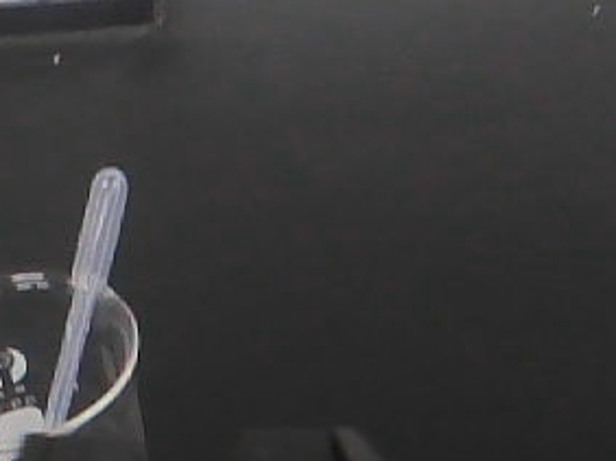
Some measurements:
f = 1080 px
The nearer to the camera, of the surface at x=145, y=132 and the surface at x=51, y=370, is the surface at x=51, y=370.
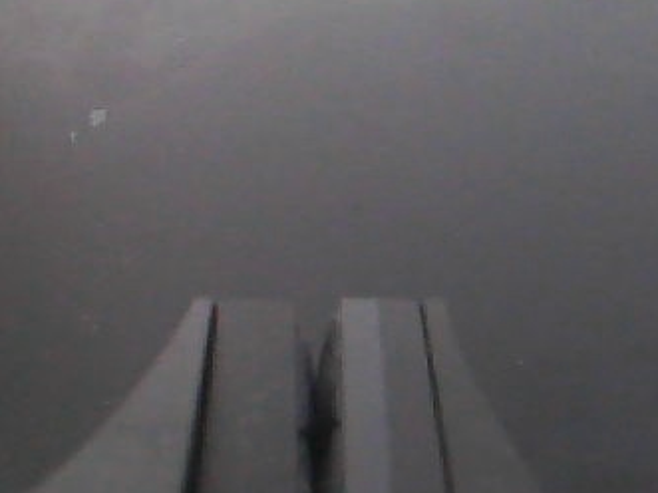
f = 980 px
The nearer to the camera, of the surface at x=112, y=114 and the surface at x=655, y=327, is the surface at x=655, y=327.
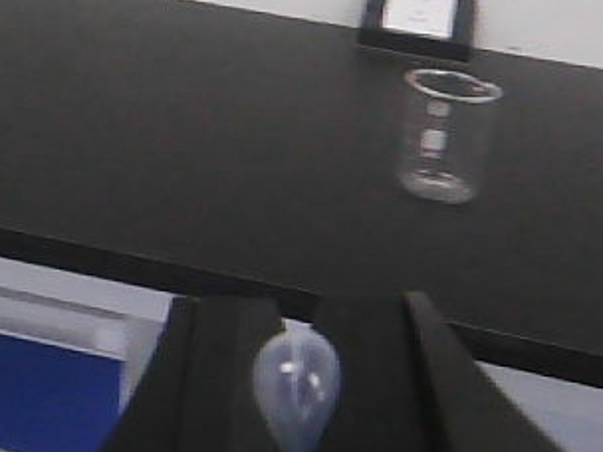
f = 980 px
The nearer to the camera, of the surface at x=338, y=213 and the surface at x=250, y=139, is the surface at x=338, y=213.
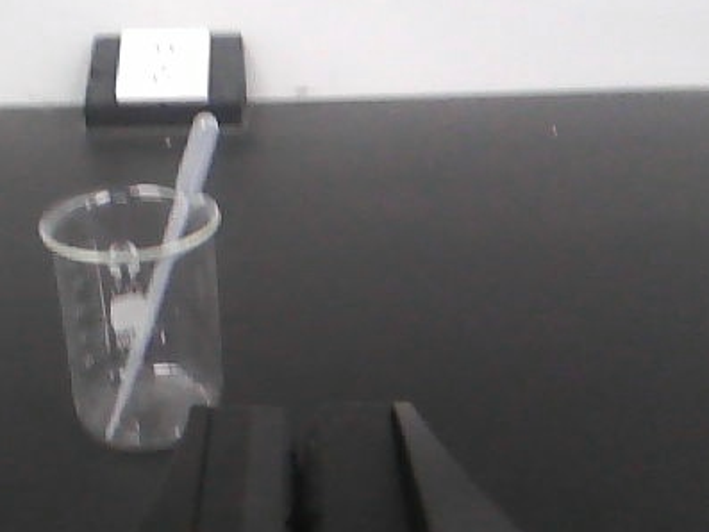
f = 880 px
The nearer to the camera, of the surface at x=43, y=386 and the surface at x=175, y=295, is the surface at x=175, y=295.
